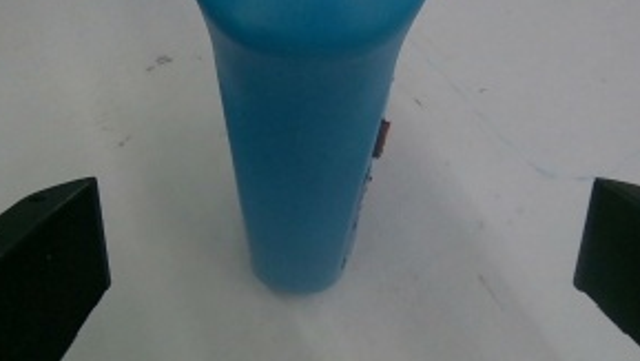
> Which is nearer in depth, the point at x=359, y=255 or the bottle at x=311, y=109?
bottle at x=311, y=109
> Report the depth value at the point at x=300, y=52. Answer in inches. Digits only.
3.5
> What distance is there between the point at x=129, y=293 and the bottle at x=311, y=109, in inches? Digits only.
5.9
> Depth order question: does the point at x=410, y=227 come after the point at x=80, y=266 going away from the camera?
yes
